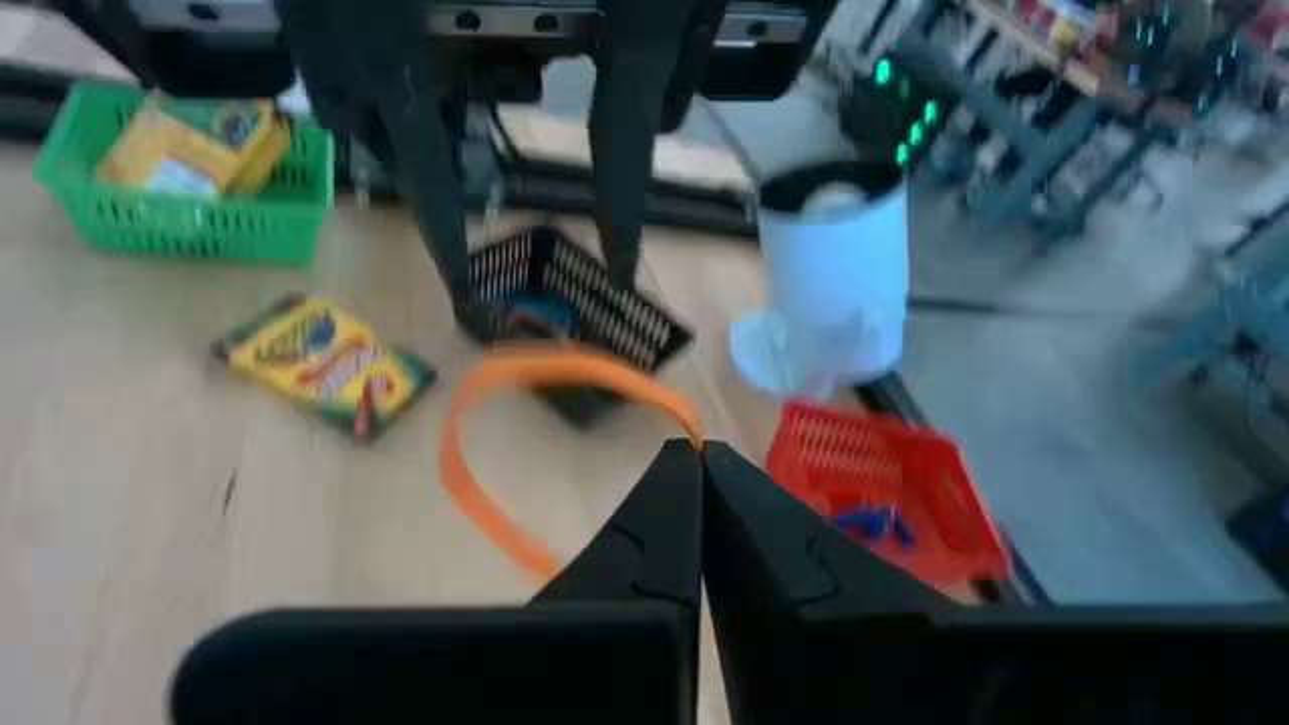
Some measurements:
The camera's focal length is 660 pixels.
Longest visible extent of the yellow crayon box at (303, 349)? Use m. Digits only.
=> 0.114
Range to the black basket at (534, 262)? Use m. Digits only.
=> 0.520
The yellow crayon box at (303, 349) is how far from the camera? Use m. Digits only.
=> 0.404
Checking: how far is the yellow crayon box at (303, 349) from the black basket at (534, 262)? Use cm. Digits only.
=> 18.4
